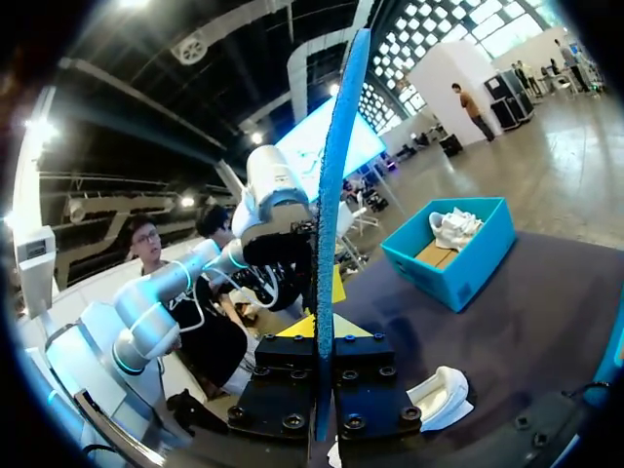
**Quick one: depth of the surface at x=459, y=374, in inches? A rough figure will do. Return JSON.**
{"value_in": 8}

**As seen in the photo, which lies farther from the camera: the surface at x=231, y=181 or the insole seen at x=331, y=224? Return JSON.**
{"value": "surface at x=231, y=181"}

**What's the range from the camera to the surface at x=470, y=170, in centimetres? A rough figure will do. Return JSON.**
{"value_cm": 305}

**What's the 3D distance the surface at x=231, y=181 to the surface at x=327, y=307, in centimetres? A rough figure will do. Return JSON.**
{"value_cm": 676}

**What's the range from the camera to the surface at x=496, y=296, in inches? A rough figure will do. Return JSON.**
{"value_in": 14}

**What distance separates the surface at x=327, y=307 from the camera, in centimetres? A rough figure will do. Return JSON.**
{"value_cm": 8}

